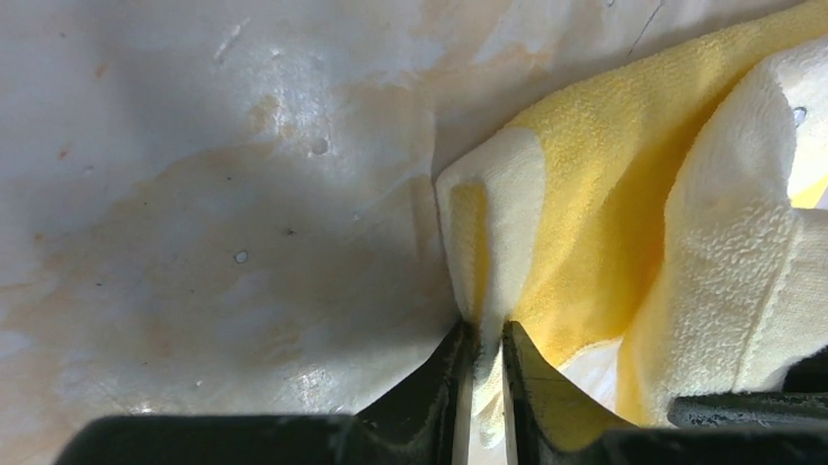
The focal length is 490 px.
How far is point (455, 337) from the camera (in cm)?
12.6
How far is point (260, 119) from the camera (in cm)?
7.8
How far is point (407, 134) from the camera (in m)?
0.099
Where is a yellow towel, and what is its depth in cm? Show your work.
Position in the image: (552, 197)
Opposite edges: (642, 60), (753, 389)
Apparent size = sqrt((753 - 642)^2 + (389 - 60)^2) = 347 px
Physical size ≈ 9.0 cm
Distance from the camera = focal length * physical size / apparent size = 490 * 9.0 / 347 = 12.7 cm
